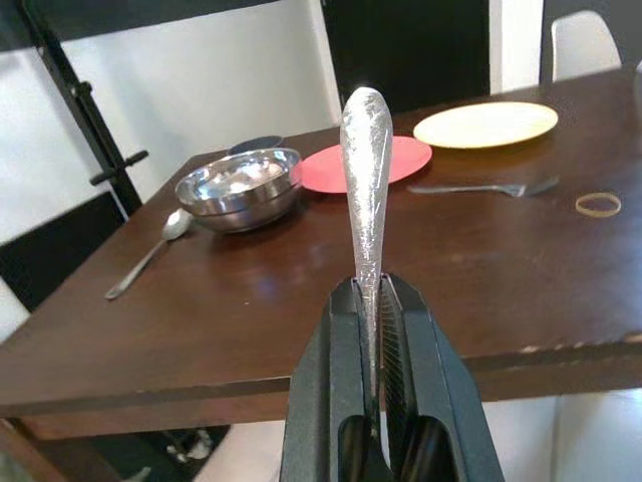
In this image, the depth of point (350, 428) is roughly 7 cm.
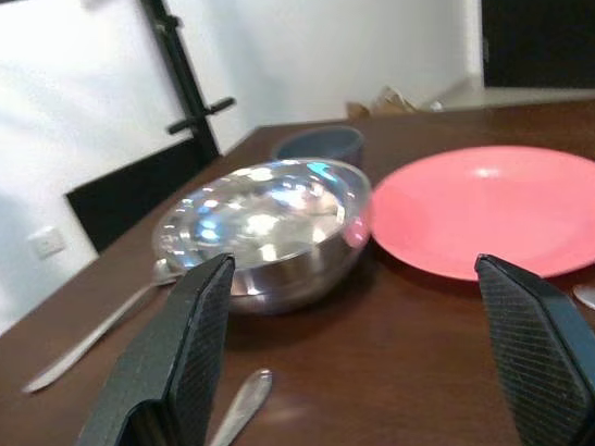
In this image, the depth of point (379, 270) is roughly 33 cm.
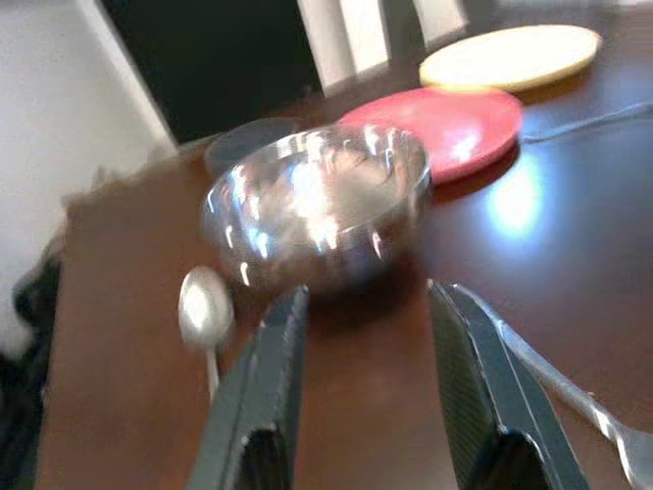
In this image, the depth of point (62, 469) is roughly 24 cm.
